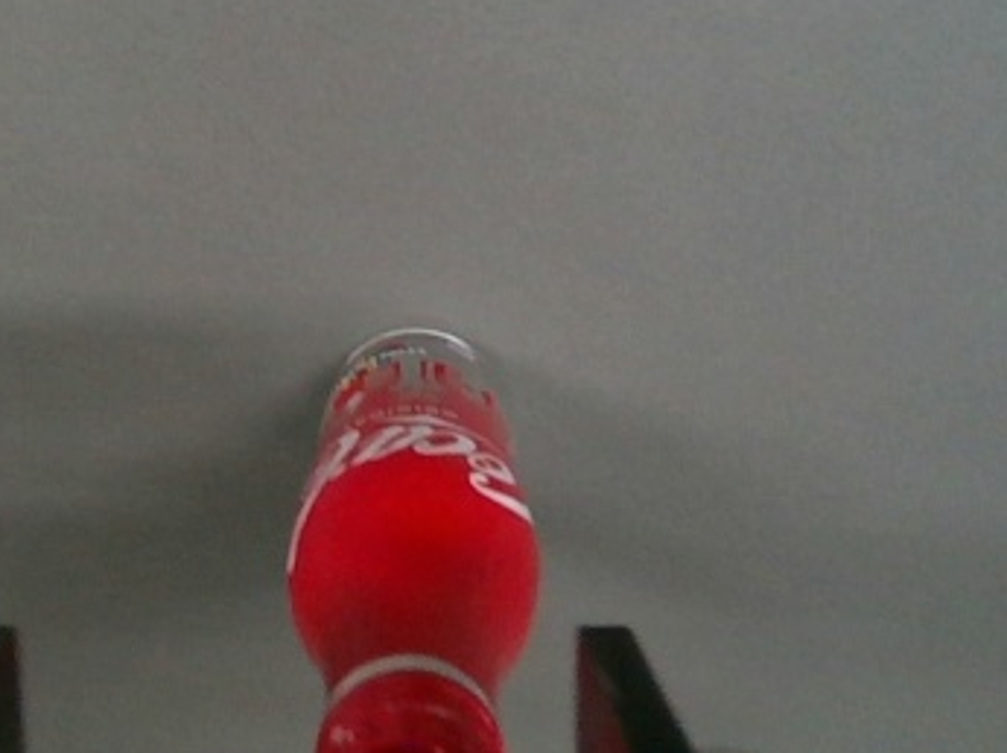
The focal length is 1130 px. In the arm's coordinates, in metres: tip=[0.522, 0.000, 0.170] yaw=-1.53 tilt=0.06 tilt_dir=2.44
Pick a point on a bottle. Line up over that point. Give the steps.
Bottle: pixel (415, 535)
Where the gripper would land: (324, 476)
Gap right in the picture ~ 0.018 m
Gap up in the picture ~ -0.002 m
Picture right, in the arm's axes = (cos(yaw), sin(yaw)) = (cos(-1.53), sin(-1.53)) = (0.041, -0.999)
Picture up, in the arm's axes = (-sin(yaw), cos(yaw)) = (0.999, 0.041)
Move = gap right * picture right + gap up * picture up = 0.018 * (0.041, -0.999) + (-0.002) * (0.999, 0.041) = (-0.001, -0.018) m
New position = tip + move = (0.522, 0.000) + (-0.001, -0.018) = (0.521, -0.018) m
Distance to move = sqrt((-0.001)**2 + (-0.018)**2) = 0.018 m
Lined up to begin with (within 0.02 m)? 0.018 < 0.02, so yes
